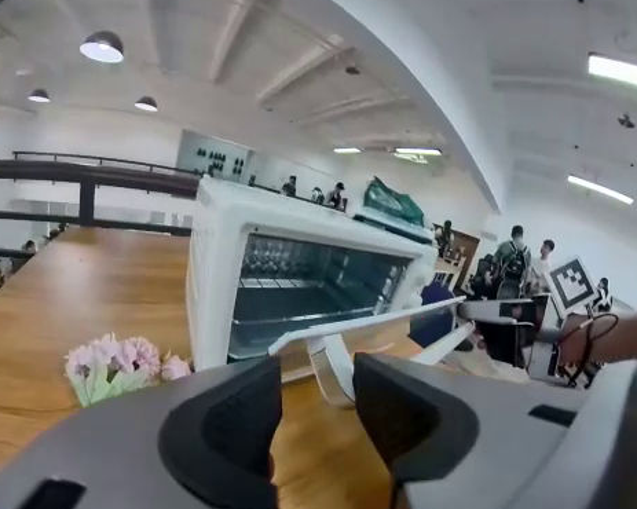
Using depth, how far is the spot at pixel (x=484, y=277) from the spot at pixel (x=189, y=334)?
Answer:
Approx. 4.39 meters.
Of the spot at pixel (x=145, y=198) and the spot at pixel (x=189, y=334), which lies nearer to the camera?
Answer:
The spot at pixel (x=189, y=334).
which one is more distant the spot at pixel (x=249, y=295) or the spot at pixel (x=146, y=163)
Answer:
The spot at pixel (x=146, y=163).
What's the z-distance of the spot at pixel (x=234, y=99) from the camera?
Answer:
Approx. 4.68 meters.
